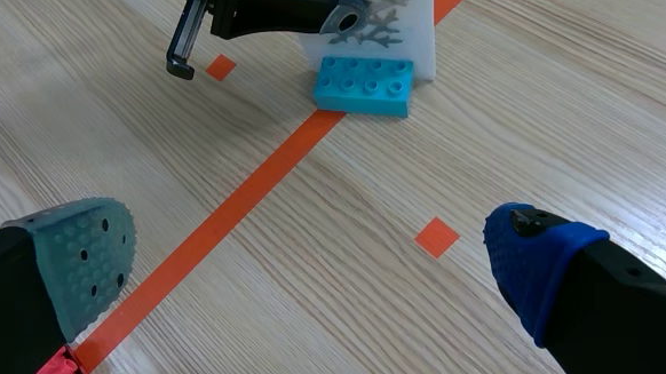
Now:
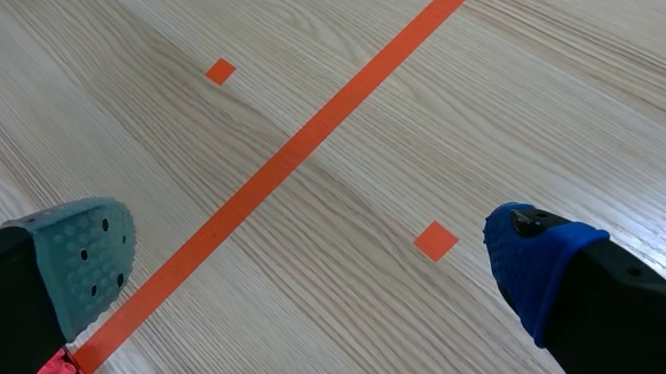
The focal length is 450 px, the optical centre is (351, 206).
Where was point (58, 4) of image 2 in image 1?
[58, 0]
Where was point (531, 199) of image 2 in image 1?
[533, 195]
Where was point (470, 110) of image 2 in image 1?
[472, 106]
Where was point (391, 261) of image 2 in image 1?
[392, 257]
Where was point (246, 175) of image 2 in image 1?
[247, 172]
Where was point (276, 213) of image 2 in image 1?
[277, 209]
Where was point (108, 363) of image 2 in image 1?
[109, 359]
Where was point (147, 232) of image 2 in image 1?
[147, 229]
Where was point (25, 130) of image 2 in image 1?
[25, 127]
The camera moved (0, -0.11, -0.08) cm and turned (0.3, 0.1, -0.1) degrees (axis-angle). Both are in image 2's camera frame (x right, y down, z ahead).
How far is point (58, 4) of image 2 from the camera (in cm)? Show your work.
Same point in image 1: (58, 0)
Lens distortion: small
Corrected for the turn = (58, 0) rotated by (-0.3, -0.1, 0.1) degrees = (58, 2)
Disparity in y = 2 − 4 = -2 px, too small to triangulate
Depth ≈ 42.4 cm
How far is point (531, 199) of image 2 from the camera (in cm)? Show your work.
Same point in image 1: (533, 195)
Lens distortion: small
Corrected for the turn = (533, 195) rotated by (-0.3, -0.1, 0.1) degrees = (532, 198)
Disparity in x = 532 − 531 = 1 px, too small to triangulate
Depth ≈ 28.2 cm
